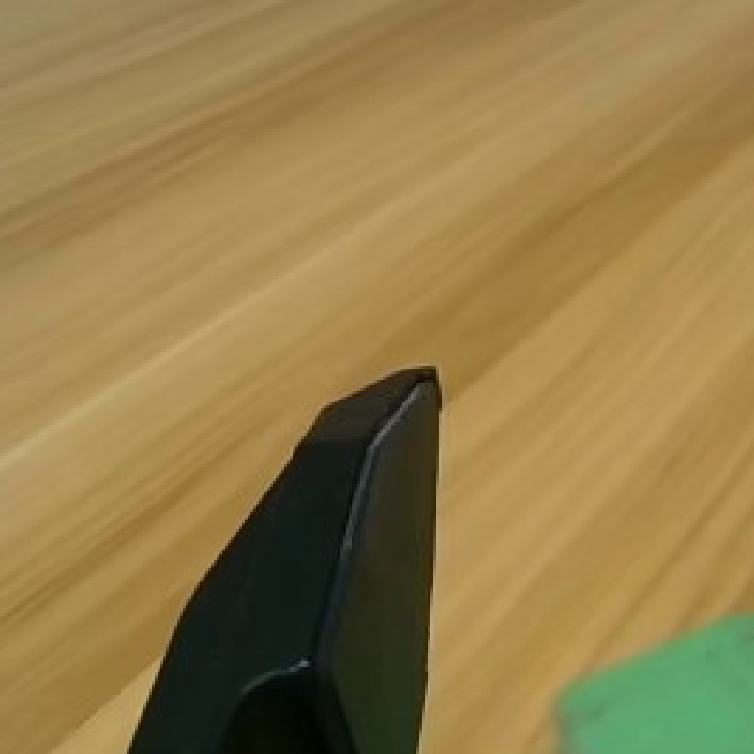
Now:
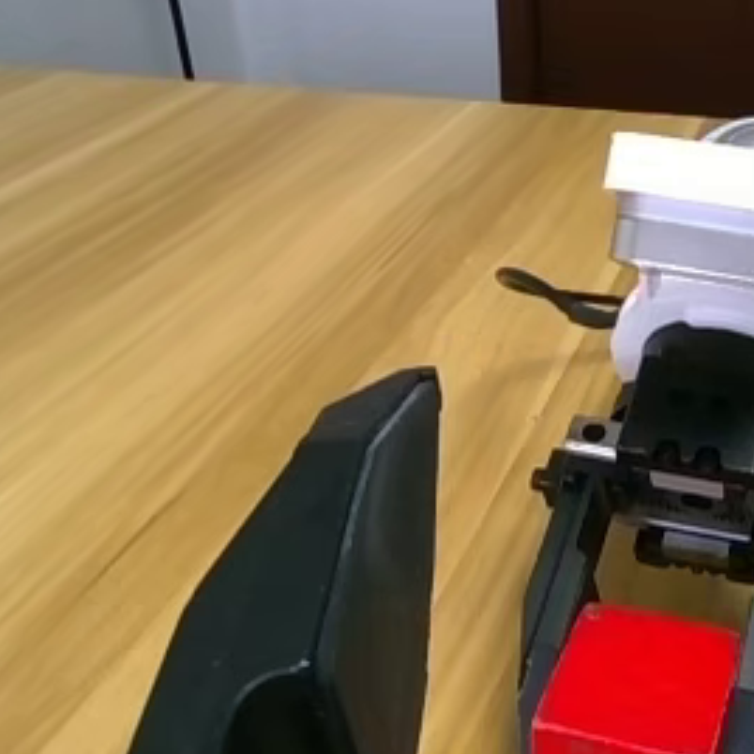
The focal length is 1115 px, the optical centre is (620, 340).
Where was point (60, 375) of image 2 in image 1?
[509, 75]
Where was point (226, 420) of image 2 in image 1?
[660, 126]
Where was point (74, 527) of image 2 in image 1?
[533, 187]
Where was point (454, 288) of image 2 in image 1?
out of view
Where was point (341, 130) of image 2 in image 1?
out of view
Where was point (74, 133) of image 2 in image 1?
out of view
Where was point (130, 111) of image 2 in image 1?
out of view
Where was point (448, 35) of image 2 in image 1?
out of view
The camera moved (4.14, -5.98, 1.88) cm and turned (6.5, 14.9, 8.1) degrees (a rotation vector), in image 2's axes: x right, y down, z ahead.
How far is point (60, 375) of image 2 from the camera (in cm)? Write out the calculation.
Match in image 1: (509, 75)
Lens distortion: small
Without the rotation = (509, 75) rotated by (-6.5, -14.9, -8.1) degrees = (177, 233)
Disparity in y = 233 - 375 = -142 px
Pixels from centre = 233 - 340 = -107 px
Depth = (focal length × move down - pixels from centre × move ahead) / disparity = (1115 × (-5.98) - (-107) × 1.88) / (-142) = (-6667.7 - (-201.16)) / (-142) = -6466.54 / (-142) = 45.5 cm
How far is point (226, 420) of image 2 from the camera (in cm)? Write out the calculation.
Match in image 1: (660, 126)
Lens distortion: small
Without the rotation = (660, 126) rotated by (-6.5, -14.9, -8.1) degrees = (346, 268)
Disparity in y = 268 - 420 = -152 px
Pixels from centre = 268 - 340 = -72 px
Depth = (focal length × move down - pixels from centre × move ahead) / disparity = (1115 × (-5.98) - (-72) × 1.88) / (-152) = (-6667.7 - (-135.36)) / (-152) = -6532.34 / (-152) = 43.0 cm
